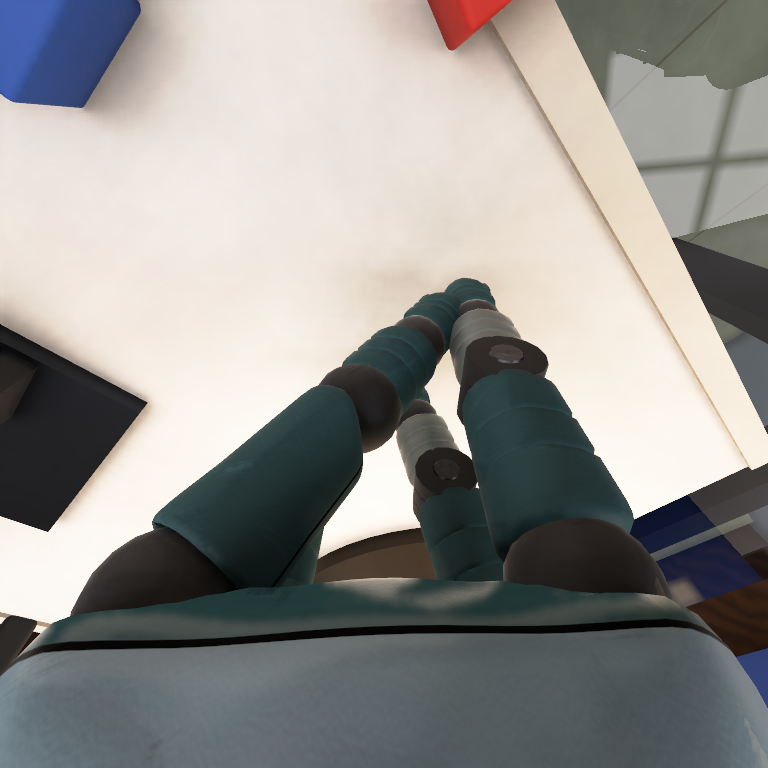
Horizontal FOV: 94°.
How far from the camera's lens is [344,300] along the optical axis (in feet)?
0.492

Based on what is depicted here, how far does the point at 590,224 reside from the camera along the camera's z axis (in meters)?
0.137

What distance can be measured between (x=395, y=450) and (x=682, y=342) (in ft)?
0.493

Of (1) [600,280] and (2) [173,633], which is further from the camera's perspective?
(1) [600,280]

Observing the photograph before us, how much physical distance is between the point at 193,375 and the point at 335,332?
0.072m

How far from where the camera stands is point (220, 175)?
0.400ft

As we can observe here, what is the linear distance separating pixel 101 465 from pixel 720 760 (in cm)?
25.3

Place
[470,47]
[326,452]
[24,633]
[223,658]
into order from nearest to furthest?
1. [223,658]
2. [326,452]
3. [470,47]
4. [24,633]

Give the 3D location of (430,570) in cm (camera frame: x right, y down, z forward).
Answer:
(3.3, 13.2, 25.2)

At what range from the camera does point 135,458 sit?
7.78 inches

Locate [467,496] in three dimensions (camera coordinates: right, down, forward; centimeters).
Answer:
(2.2, 2.9, 9.2)

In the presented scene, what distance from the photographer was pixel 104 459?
197 millimetres

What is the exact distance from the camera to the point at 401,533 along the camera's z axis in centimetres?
24.8

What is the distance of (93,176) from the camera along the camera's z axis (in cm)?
12.0

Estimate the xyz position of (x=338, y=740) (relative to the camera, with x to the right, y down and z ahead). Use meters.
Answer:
(-0.003, 0.025, 0.025)

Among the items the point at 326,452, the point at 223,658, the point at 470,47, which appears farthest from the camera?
the point at 470,47

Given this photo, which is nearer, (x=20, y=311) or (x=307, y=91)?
(x=307, y=91)

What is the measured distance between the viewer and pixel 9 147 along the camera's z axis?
115 millimetres

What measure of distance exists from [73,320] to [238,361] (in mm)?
67

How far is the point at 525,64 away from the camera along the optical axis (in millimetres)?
107

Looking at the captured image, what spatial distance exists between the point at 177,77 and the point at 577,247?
0.149 m

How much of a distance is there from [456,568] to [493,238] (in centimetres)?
11.7
